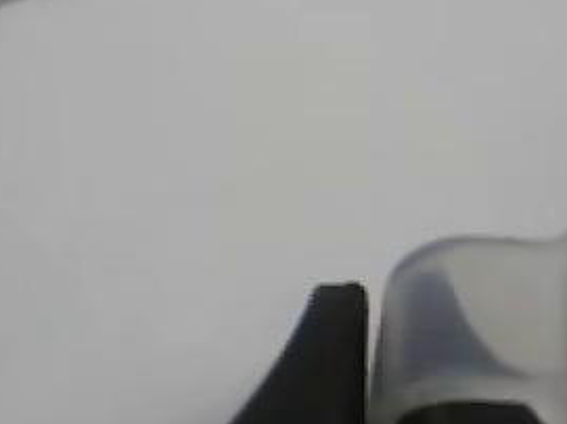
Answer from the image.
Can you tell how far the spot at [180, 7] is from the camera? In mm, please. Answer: 357
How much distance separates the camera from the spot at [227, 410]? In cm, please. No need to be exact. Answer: 25
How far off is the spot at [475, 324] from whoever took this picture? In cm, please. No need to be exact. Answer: 25
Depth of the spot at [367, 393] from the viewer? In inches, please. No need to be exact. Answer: 4
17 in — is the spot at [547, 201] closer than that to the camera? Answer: Yes.
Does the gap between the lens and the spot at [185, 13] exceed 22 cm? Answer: Yes.
